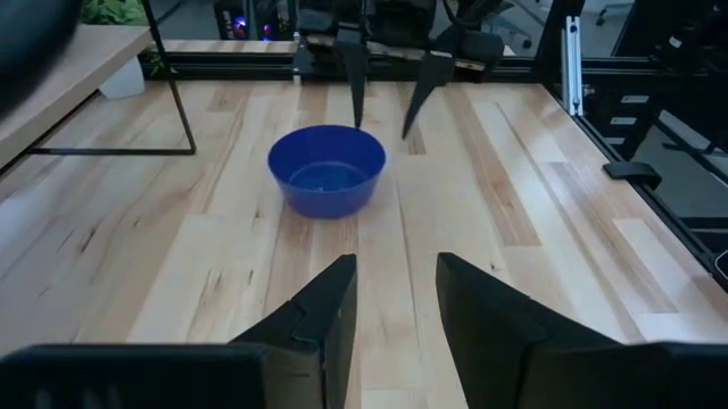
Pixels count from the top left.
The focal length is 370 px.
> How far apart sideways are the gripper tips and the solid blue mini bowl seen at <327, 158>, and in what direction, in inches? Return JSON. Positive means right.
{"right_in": -2.3}
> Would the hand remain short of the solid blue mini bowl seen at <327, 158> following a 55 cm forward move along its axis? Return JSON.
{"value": false}
